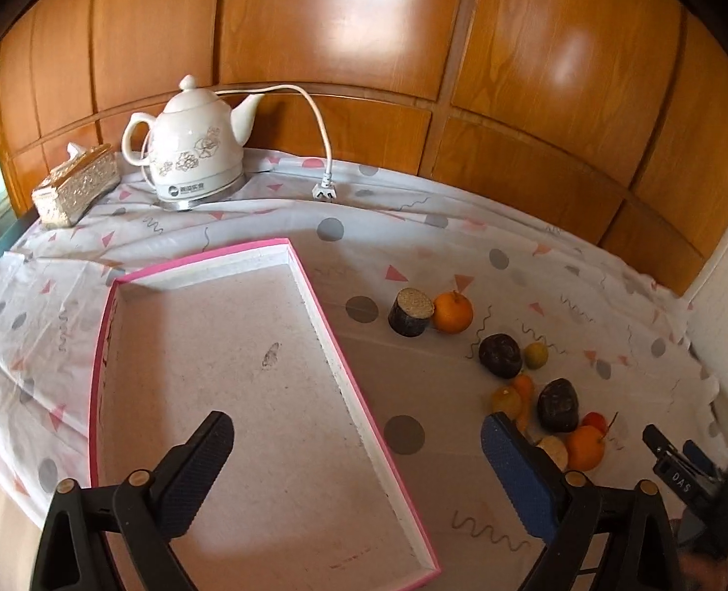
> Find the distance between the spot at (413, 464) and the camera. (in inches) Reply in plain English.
Seen from the camera, the spot at (413, 464) lies at a depth of 7.1 inches.
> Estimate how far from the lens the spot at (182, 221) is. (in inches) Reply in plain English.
By my estimate, the spot at (182, 221) is 13.0 inches from the camera.
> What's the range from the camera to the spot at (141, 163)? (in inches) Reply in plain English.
The camera sees the spot at (141, 163) at a depth of 13.7 inches.
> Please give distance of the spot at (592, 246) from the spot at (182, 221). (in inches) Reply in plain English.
The distance of the spot at (592, 246) from the spot at (182, 221) is about 27.1 inches.
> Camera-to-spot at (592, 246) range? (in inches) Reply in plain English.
By my estimate, the spot at (592, 246) is 18.2 inches from the camera.
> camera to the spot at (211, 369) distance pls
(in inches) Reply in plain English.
The photo places the spot at (211, 369) at a depth of 8.0 inches.
